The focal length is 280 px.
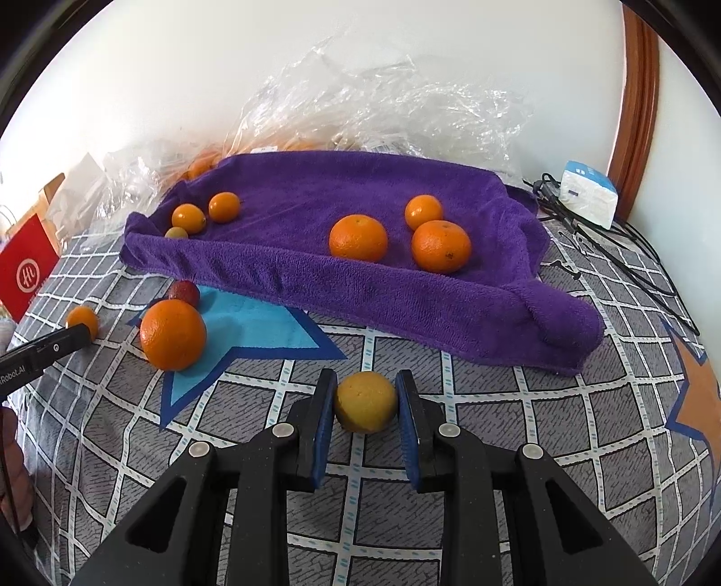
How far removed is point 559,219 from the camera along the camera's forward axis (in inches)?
10.53

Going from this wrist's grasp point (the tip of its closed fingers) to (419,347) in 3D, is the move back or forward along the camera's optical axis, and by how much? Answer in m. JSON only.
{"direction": "forward", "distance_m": 0.021}

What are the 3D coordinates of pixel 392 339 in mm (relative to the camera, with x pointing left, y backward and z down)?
(-15, -154, 18)

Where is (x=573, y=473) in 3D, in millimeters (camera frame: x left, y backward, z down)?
(-104, -90, 83)

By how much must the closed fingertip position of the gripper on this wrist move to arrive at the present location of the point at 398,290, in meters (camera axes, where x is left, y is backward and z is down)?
(-0.015, -0.010, -0.045)

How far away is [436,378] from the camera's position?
137 millimetres

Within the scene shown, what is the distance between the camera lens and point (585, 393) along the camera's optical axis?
11.8 cm

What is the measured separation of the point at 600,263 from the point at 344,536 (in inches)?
12.39

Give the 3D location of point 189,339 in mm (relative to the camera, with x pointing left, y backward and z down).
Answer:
(99, -133, 18)

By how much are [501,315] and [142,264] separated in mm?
293

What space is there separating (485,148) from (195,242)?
1.218ft

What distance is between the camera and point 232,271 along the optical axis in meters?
0.166

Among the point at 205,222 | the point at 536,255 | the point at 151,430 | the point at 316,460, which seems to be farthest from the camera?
the point at 205,222

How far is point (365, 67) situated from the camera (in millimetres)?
303

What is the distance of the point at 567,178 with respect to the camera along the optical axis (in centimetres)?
27.1

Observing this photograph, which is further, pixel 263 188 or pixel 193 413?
pixel 263 188

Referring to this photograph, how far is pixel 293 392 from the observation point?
0.436 ft

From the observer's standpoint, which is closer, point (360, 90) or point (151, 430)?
point (151, 430)

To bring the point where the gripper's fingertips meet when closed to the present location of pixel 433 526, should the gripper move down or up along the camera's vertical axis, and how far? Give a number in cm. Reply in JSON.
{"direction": "down", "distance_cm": 5.4}

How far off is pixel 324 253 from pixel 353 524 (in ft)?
0.573

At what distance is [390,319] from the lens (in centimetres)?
15.0

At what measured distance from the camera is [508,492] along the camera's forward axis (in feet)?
0.200

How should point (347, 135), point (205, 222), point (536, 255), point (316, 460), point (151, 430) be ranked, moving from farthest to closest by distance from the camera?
point (347, 135)
point (205, 222)
point (536, 255)
point (151, 430)
point (316, 460)

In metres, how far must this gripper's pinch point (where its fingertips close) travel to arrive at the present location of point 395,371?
0.019

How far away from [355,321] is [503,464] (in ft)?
0.367

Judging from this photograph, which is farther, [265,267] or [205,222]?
[205,222]

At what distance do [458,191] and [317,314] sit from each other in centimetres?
20.6
